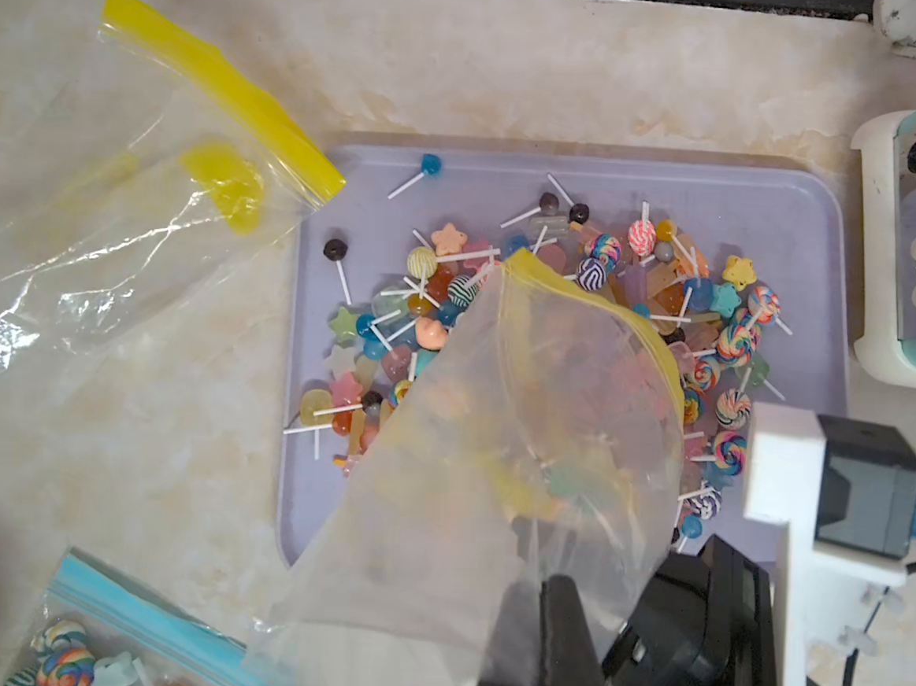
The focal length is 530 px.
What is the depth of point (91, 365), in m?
0.339
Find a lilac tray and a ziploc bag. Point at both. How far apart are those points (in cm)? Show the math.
Lilac tray: at (765, 215), depth ≈ 38.1 cm
Ziploc bag: at (166, 169), depth ≈ 35.3 cm
Difference in the image plane ≈ 41.3 cm
Depth difference = 38.1 − 35.3 = 2.8 cm
Distance = √(difference in the image plane² + depth difference²) = √(41.3² + 2.8²) = 41.4 cm
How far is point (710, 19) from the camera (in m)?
0.394
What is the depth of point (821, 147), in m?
0.389
